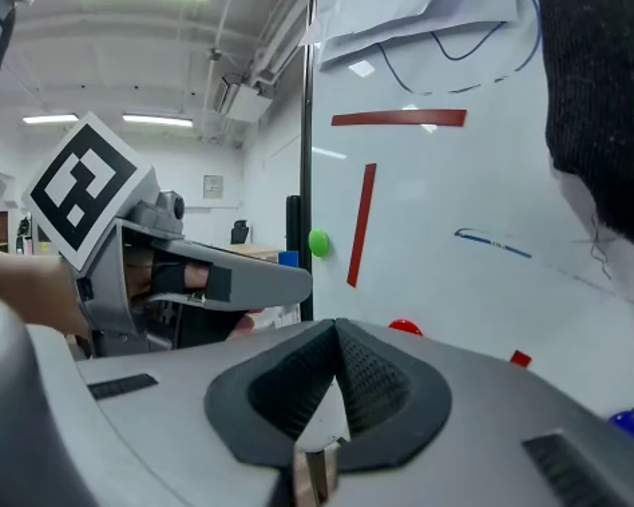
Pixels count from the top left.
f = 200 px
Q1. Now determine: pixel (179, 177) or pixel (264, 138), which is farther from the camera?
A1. Pixel (179, 177)

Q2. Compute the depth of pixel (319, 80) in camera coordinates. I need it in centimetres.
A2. 18.2 centimetres

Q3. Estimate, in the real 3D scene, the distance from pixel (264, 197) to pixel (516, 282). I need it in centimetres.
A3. 354.0 centimetres

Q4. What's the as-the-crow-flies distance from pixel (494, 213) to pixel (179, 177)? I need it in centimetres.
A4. 543.7 centimetres

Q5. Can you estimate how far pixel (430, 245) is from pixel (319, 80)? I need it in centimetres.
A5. 21.8 centimetres

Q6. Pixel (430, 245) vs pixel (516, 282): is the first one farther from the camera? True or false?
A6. True

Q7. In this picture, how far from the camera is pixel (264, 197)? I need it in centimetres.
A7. 332.6 centimetres

